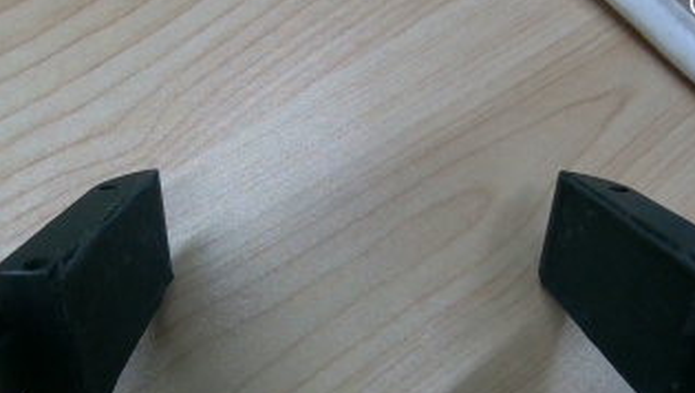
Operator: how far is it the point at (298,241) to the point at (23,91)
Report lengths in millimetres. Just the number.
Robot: 80
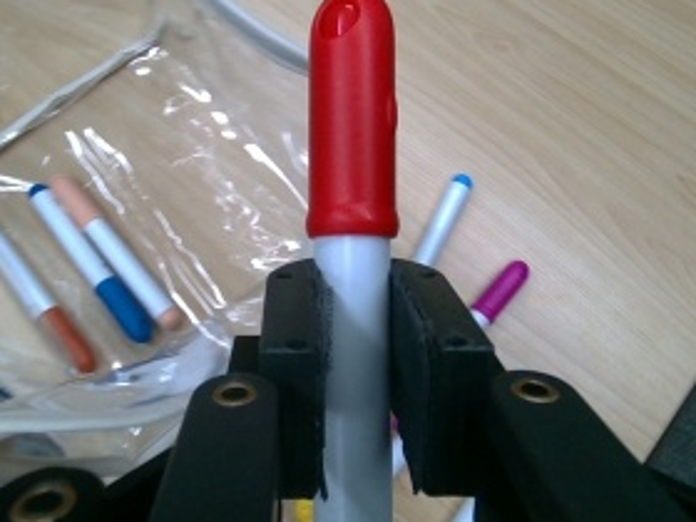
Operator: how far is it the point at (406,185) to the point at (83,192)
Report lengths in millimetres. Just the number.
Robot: 221
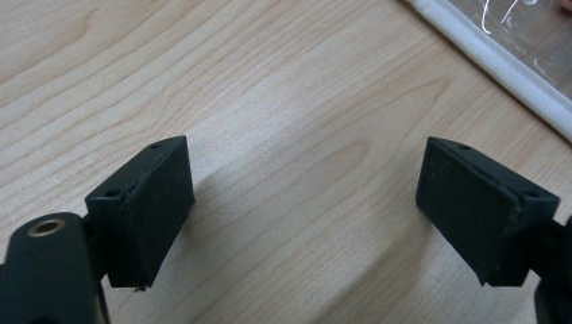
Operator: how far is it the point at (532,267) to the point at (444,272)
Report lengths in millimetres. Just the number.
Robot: 33
